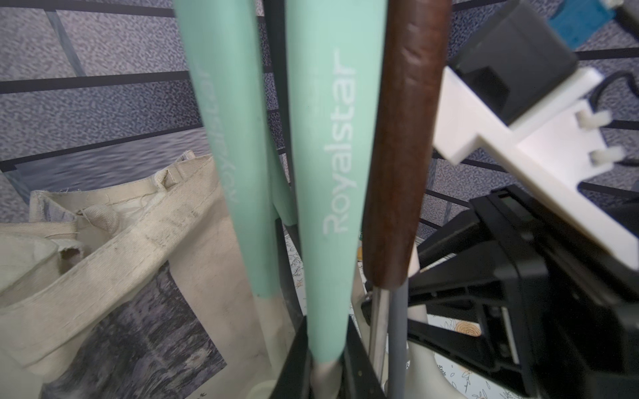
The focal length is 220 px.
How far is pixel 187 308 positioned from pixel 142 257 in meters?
0.090

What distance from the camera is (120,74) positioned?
34.5cm

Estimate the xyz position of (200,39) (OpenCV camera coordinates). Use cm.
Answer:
(-2.4, -2.9, 4.4)

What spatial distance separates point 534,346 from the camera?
8.8cm

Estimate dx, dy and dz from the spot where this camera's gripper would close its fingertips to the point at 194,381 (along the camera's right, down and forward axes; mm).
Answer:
(-140, 137, 149)

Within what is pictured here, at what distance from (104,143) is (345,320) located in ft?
1.545

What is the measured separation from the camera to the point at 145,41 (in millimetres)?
354

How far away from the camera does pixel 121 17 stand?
329mm

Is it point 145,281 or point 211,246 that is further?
point 211,246

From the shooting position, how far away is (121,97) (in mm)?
353

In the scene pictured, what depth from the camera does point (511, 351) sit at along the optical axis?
0.312 ft

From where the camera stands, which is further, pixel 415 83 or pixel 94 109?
pixel 94 109

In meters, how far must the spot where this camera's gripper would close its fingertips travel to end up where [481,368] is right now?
0.081

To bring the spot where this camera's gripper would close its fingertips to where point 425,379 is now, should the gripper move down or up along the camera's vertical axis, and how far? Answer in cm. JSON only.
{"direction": "down", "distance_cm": 5.4}

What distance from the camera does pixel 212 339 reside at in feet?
0.801

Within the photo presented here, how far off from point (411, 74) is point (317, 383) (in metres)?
0.085

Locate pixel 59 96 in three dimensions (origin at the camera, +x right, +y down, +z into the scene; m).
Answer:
(-0.364, -0.132, 0.309)

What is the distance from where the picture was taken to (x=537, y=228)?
9.8 cm

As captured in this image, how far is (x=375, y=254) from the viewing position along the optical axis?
79 mm

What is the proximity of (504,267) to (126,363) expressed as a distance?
0.868 ft

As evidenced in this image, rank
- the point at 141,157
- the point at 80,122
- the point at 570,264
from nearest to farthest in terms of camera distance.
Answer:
1. the point at 570,264
2. the point at 80,122
3. the point at 141,157

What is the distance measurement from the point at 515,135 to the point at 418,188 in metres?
0.043

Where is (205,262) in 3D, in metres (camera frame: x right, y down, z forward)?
(-0.120, 0.062, 0.228)

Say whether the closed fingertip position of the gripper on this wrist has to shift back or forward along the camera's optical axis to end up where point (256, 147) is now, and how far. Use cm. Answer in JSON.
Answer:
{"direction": "back", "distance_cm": 4.1}

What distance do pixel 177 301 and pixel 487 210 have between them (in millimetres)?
260

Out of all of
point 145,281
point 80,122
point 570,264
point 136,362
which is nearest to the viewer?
point 570,264

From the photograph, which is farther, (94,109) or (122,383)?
(94,109)
